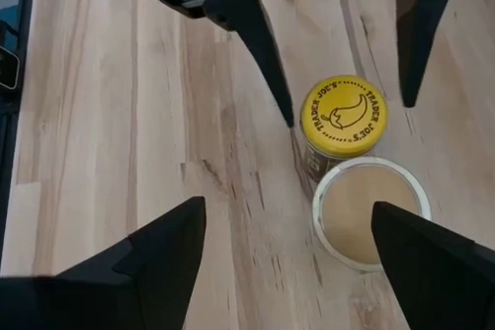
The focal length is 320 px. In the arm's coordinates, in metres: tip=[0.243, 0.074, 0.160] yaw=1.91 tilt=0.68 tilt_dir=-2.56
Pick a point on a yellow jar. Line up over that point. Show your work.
Yellow jar: at (344, 108)
Spot straight below the gripper: (311, 240)
Offset right in the image ≈ 0.025 m
Offset up in the image ≈ 0.067 m
Image right, in the arm's axes = (cos(yaw), sin(yaw)) = (cos(1.91), sin(1.91)) = (-0.333, 0.943)
Image up, in the arm's axes = (-sin(yaw), cos(yaw)) = (-0.943, -0.333)
Move = offset right × image right + offset up × image up = 0.025 × (-0.333, 0.943) + 0.067 × (-0.943, -0.333) = (-0.072, 0.001) m
New position = tip + move = (0.243, 0.074) + (-0.072, 0.001) = (0.171, 0.075) m
Length of the move = √((-0.072)² + 0.001²) = 0.072 m
Lined up to begin with (within 0.02 m)? 0.072 ≥ 0.02, so no
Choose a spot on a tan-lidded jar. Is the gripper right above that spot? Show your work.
Tan-lidded jar: at (369, 180)
Spot straight below the gripper: (311, 240)
Offset right in the image ≈ 0.034 m
Offset up in the image ≈ 0.025 m
Image right, in the arm's axes = (cos(yaw), sin(yaw)) = (cos(1.91), sin(1.91)) = (-0.333, 0.943)
Image up, in the arm's axes = (-sin(yaw), cos(yaw)) = (-0.943, -0.333)
Move = offset right × image right + offset up × image up = 0.034 × (-0.333, 0.943) + 0.025 × (-0.943, -0.333) = (-0.035, 0.024) m
New position = tip + move = (0.243, 0.074) + (-0.035, 0.024) = (0.208, 0.098) m
Length of the move = √((-0.035)² + 0.024²) = 0.042 m
Lined up (within 0.02 m)? 0.042 ≥ 0.02, so no
